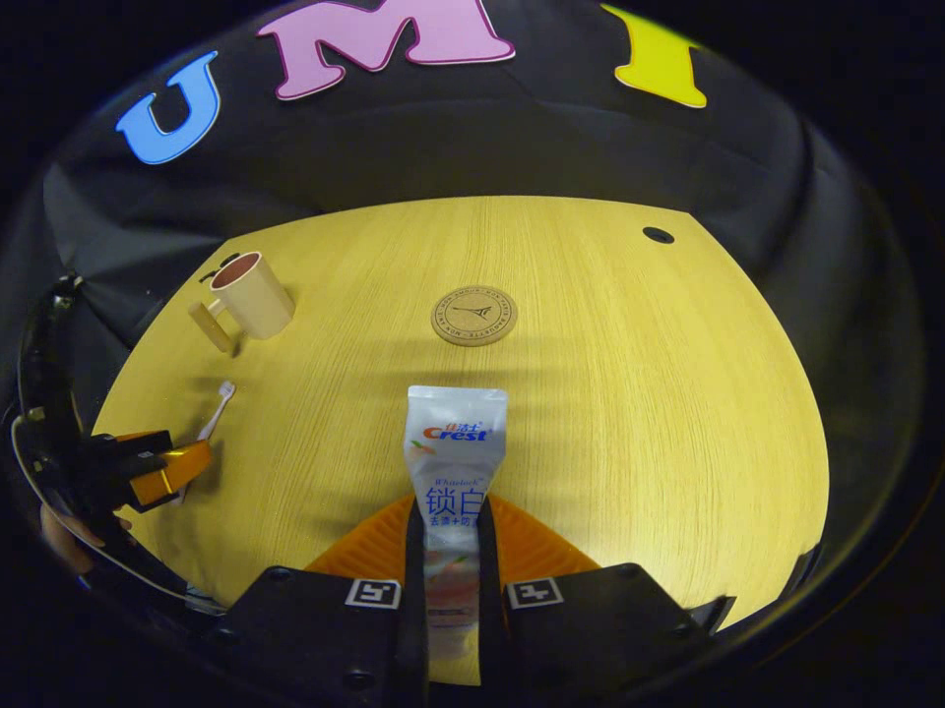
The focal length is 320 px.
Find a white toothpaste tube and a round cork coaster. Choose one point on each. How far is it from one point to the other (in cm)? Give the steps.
White toothpaste tube: at (457, 416), depth ≈ 13.3 cm
Round cork coaster: at (473, 313), depth ≈ 33.7 cm
Offset across the image ≈ 9.2 cm
Depth offset = 33.7 - 13.3 = 20.4 cm
Distance = √(offset across the image² + depth offset²) = √(9.2² + 20.4²) = 22.4 cm
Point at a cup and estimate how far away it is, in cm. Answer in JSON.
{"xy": [246, 291], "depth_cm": 31.0}
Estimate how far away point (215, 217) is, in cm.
54.3
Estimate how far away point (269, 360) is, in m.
0.350
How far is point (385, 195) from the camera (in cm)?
53.2
